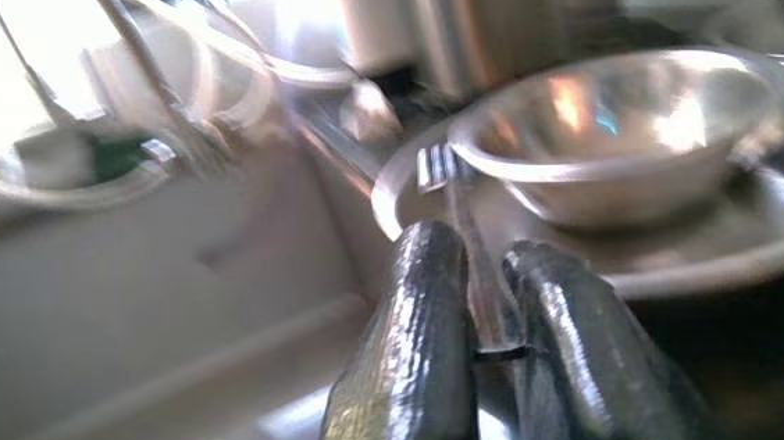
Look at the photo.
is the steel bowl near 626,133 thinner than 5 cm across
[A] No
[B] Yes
A
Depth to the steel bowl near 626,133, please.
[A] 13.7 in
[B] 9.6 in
B
